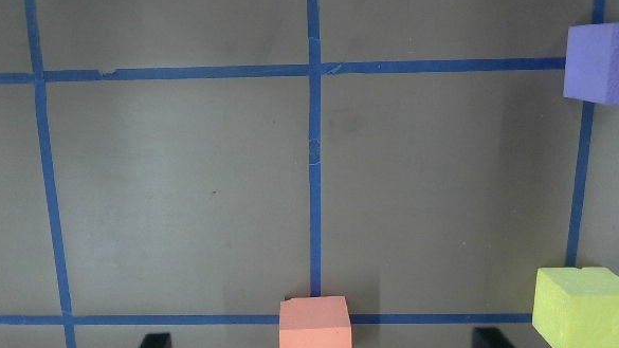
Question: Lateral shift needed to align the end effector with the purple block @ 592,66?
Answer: Close to 22.6 cm right.

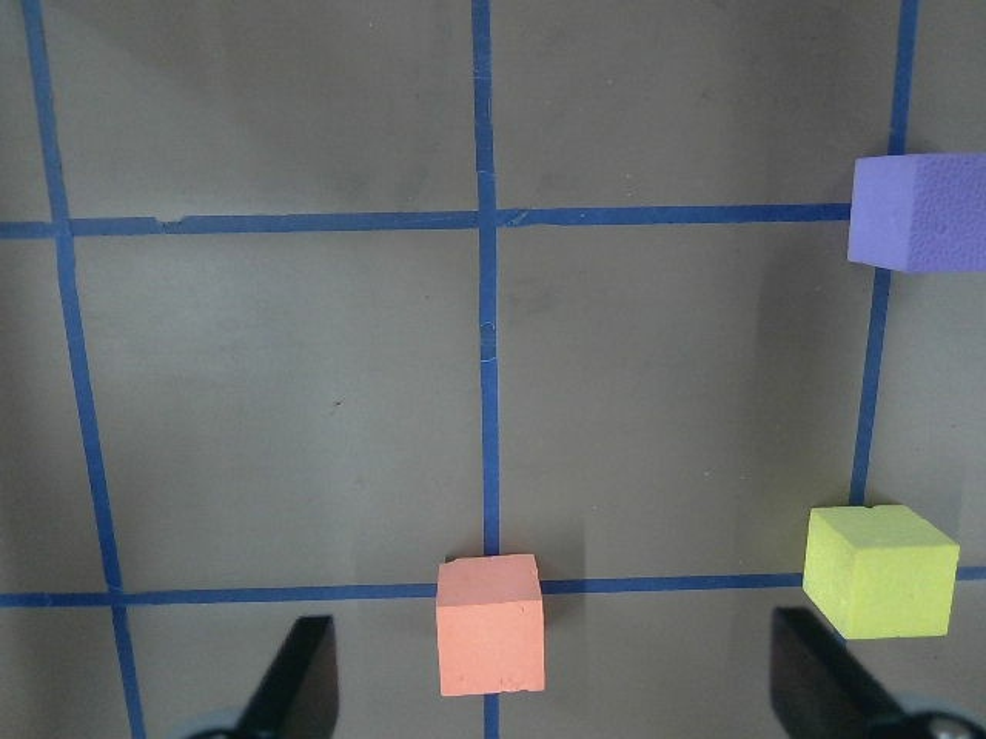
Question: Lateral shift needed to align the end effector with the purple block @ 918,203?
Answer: Close to 19.9 cm right.

